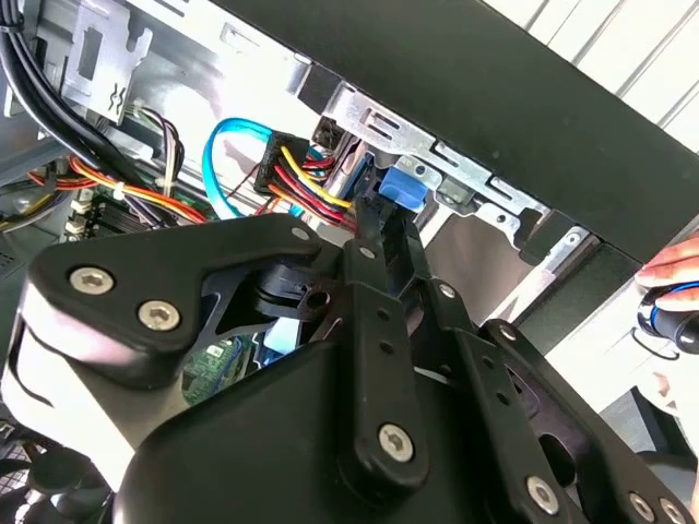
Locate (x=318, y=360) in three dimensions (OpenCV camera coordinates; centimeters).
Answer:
(-0.6, 1.9, 8.2)

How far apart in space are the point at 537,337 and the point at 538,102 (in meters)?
0.089

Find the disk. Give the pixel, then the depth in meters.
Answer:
(402, 188), 0.153 meters

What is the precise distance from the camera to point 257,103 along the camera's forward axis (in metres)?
0.296

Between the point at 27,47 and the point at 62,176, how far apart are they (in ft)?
0.477

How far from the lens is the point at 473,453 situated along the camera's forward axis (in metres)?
0.077

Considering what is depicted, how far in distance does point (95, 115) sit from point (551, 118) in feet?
0.882

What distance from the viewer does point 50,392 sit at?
0.238ft

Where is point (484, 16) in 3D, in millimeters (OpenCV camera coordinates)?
(36, -64, 113)

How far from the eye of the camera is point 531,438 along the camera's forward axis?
0.079m

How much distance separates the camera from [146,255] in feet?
0.262

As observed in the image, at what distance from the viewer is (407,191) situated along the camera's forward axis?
152mm

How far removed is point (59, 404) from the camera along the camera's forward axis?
7.2cm

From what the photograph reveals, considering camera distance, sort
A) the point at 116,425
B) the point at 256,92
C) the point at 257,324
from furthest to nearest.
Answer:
1. the point at 256,92
2. the point at 257,324
3. the point at 116,425

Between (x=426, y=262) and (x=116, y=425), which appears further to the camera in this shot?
(x=426, y=262)

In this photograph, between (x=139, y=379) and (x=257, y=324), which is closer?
(x=139, y=379)

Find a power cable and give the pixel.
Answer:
[306, 181]

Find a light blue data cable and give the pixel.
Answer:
(208, 166)

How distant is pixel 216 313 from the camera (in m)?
0.098
